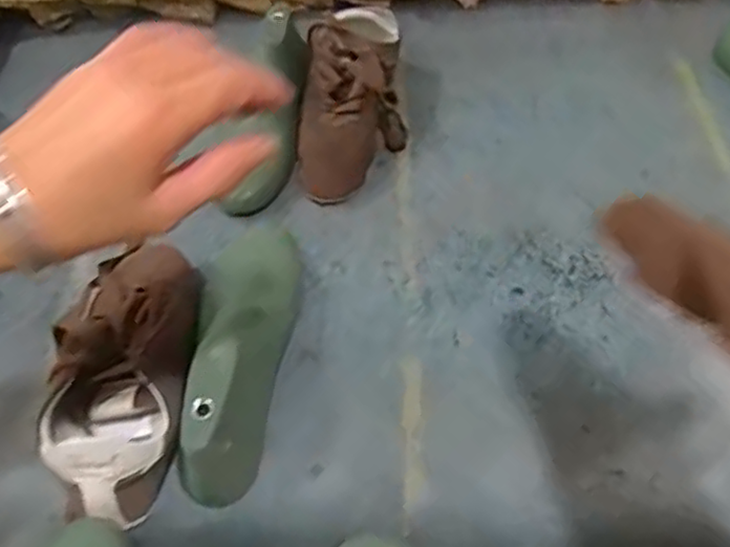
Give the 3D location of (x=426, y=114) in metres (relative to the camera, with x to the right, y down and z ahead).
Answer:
(0.068, -0.176, 0.784)

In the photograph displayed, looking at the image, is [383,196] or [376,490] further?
[383,196]

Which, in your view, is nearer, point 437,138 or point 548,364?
point 548,364

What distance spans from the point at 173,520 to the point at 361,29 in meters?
0.530

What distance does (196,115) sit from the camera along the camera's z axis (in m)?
0.286

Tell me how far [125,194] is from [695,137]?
2.086 ft

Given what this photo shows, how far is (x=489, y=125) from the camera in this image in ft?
2.521

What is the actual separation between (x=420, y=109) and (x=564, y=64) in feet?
0.614

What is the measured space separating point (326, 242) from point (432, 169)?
5.57 inches

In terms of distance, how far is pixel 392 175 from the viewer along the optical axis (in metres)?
0.733

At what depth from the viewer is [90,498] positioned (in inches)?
19.38

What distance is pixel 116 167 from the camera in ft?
0.896

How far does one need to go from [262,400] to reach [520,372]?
21.2 cm

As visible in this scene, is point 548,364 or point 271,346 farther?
point 548,364

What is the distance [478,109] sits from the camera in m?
0.787

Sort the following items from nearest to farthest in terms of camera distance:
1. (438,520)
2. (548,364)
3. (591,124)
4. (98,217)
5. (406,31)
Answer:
(98,217)
(438,520)
(548,364)
(591,124)
(406,31)

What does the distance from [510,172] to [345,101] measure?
7.20 inches

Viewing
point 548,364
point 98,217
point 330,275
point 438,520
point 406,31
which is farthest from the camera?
point 406,31

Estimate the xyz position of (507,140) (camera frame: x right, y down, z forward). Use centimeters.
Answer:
(15.1, -14.1, 75.1)

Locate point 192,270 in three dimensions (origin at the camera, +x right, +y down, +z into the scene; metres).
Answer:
(-0.158, -0.002, 0.646)

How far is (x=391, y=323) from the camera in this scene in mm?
626

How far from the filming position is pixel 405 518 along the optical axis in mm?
517

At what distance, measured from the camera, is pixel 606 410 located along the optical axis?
0.552m
